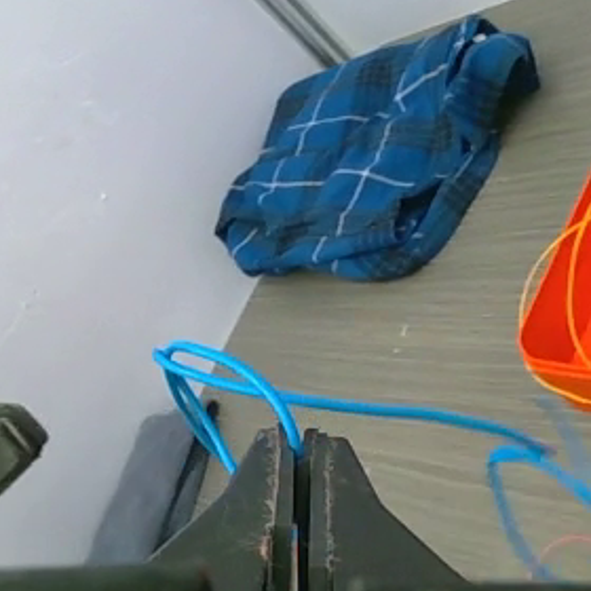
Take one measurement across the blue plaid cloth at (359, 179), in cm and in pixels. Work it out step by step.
True size ≈ 24.1 cm
Endpoints: (312, 267), (443, 29)
Apparent size = √((443 - 312)² + (267 - 29)²) = 272 px
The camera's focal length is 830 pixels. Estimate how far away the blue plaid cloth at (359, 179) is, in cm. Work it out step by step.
Depth = focal length · true size / apparent size = 830 · 24.1 / 272 = 73.5 cm
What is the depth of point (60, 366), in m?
0.80
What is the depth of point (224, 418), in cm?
75.9
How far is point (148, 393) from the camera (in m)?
0.86
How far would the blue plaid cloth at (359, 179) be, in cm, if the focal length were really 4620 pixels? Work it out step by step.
Depth = focal length · true size / apparent size = 4620 · 24.1 / 272 = 409.3 cm
